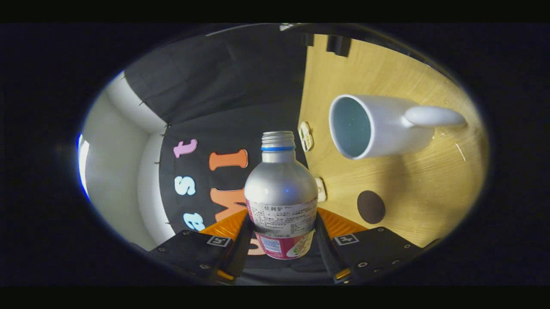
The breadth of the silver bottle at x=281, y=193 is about 0.059 metres.
